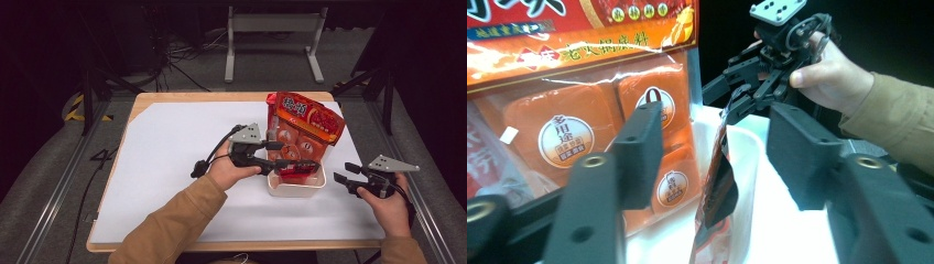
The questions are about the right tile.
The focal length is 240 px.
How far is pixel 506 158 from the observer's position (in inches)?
6.09

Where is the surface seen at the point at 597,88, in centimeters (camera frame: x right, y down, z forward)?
(-7.1, -3.0, 16.5)

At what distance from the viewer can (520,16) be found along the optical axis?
133 mm

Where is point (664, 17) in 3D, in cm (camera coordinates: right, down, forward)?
(-2.7, -8.8, 18.2)

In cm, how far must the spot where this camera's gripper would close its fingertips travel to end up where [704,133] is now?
14.2

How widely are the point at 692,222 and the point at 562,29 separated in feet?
0.678

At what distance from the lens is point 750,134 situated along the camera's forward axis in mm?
240

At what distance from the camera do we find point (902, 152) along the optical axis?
31.0cm

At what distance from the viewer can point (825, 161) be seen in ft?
0.264

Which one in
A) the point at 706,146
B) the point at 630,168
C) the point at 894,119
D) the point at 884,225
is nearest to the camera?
the point at 884,225

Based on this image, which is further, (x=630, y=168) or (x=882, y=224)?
(x=630, y=168)

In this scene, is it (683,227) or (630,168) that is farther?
(683,227)

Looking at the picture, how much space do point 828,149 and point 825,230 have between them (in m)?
0.238

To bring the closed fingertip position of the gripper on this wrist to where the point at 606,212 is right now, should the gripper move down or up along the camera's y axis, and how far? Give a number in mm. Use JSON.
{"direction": "down", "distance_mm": 24}

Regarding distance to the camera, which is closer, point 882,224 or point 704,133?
point 882,224

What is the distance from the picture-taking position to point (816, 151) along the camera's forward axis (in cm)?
7.9

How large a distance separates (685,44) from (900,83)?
271 millimetres

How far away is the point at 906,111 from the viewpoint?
0.283 m

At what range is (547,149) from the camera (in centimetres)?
15.4

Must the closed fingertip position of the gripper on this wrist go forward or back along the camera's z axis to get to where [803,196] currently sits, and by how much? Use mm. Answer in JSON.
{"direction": "back", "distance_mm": 21}

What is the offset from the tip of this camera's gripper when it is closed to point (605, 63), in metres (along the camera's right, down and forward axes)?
(-0.071, -0.043, 0.058)

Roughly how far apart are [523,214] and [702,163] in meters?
0.195

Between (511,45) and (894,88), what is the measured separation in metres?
0.371

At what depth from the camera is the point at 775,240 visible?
0.829 ft

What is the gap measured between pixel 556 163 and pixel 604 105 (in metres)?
0.050

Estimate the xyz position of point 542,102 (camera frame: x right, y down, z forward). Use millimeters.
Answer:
(-99, -19, 148)

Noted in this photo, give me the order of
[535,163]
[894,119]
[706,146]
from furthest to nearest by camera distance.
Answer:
1. [894,119]
2. [706,146]
3. [535,163]
